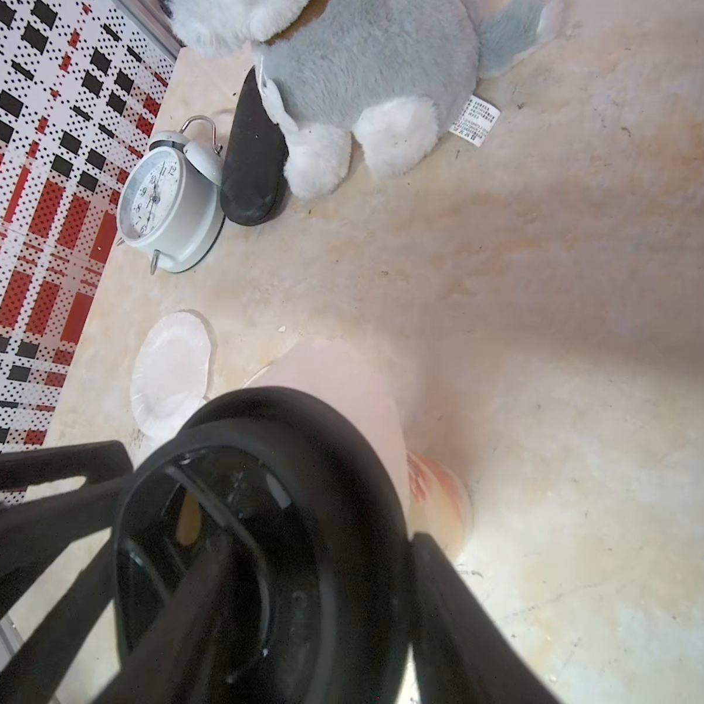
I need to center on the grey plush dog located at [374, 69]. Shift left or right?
right

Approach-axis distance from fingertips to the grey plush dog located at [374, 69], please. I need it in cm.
23.1 centimeters

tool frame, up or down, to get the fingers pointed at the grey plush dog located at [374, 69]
up

